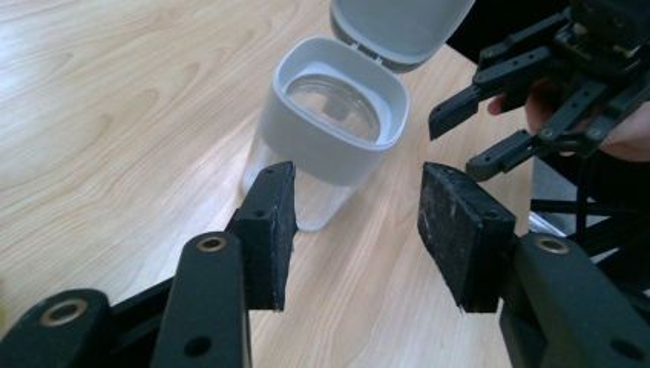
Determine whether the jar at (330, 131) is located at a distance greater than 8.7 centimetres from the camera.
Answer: yes
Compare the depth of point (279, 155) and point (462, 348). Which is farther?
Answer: point (462, 348)
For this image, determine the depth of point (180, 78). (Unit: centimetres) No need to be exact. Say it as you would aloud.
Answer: twenty-eight centimetres
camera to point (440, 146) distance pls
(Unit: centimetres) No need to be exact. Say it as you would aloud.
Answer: thirty-six centimetres
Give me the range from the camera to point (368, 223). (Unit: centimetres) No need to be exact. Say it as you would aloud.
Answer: twenty-seven centimetres
